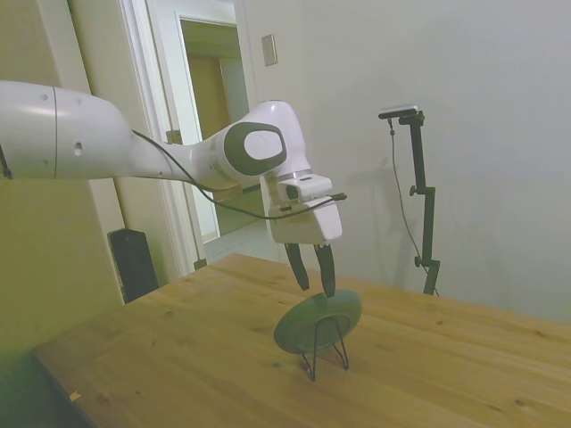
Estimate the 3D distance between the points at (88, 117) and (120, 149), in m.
0.050
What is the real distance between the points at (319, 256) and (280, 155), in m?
0.181
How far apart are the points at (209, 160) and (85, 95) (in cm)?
20.2
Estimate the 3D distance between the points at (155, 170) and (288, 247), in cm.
28.3
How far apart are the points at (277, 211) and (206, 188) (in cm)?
14.0
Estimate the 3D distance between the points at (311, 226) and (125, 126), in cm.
31.0
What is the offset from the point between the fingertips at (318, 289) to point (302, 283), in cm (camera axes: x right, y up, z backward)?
-2.8, 0.4, -3.1
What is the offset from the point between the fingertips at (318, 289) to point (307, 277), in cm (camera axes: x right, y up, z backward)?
-1.8, 1.5, -3.7
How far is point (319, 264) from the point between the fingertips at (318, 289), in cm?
7.5
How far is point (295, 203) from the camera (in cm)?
58.5
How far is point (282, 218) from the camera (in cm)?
67.0
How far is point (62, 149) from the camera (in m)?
0.385
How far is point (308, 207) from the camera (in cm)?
55.8
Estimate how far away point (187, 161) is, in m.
0.602
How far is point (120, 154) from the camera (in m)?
0.436
